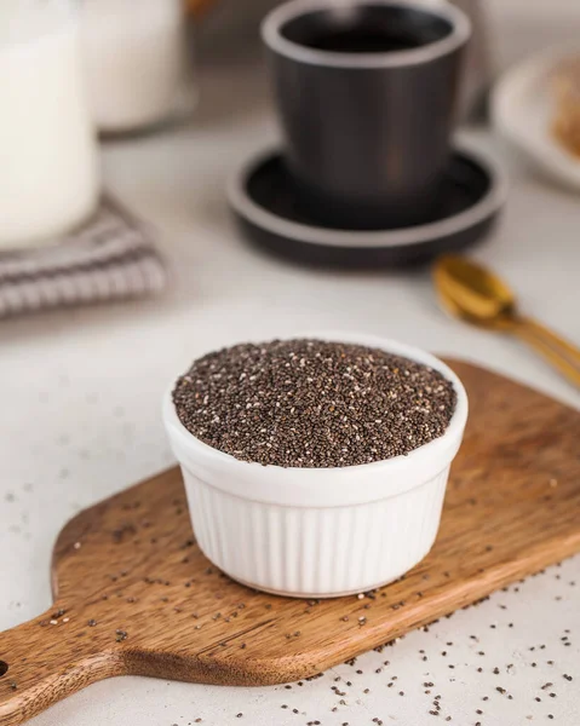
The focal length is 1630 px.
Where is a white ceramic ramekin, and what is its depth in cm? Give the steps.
Location: (319, 507)
Edge pixels: (195, 526), (444, 485)
Size in the image = √((444 - 195)² + (526 - 485)²) = 252 px
True size ≈ 7.7 cm
Distance from the camera = focal length × true size / size in the image = 1630 × 7.7 / 252 = 49.8 cm
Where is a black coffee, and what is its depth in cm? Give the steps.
Location: (362, 41)
Edge pixels: (304, 44), (423, 44)
Size in the image = 423 - 304 = 119 px
True size ≈ 5.0 cm
Distance from the camera = focal length × true size / size in the image = 1630 × 5.0 / 119 = 68.5 cm
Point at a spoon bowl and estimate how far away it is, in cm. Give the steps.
Location: (474, 291)
Edge pixels: (436, 264), (511, 316)
Size in the image = √((511 - 436)² + (316 - 264)²) = 91 px
True size ≈ 3.7 cm
Distance from the camera = focal length × true size / size in the image = 1630 × 3.7 / 91 = 66.3 cm
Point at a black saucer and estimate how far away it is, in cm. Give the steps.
Location: (366, 247)
Edge pixels: (237, 218), (497, 213)
Size in the image = √((497 - 237)² + (218 - 213)²) = 260 px
True size ≈ 10.8 cm
Distance from the camera = focal length × true size / size in the image = 1630 × 10.8 / 260 = 67.7 cm
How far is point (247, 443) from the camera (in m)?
0.490
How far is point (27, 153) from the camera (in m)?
0.655
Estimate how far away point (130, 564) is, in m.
0.520
